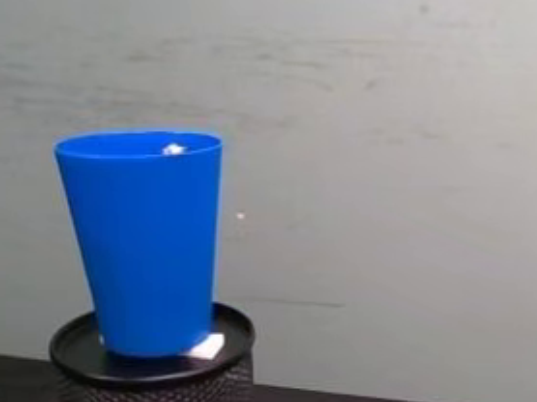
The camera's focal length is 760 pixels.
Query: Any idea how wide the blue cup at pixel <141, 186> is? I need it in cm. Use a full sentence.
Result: Side to side, the width of the blue cup at pixel <141, 186> is about 5.0 cm.
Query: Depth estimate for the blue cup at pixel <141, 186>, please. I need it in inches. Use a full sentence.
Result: The blue cup at pixel <141, 186> appears at a camera distance of 10.5 in.
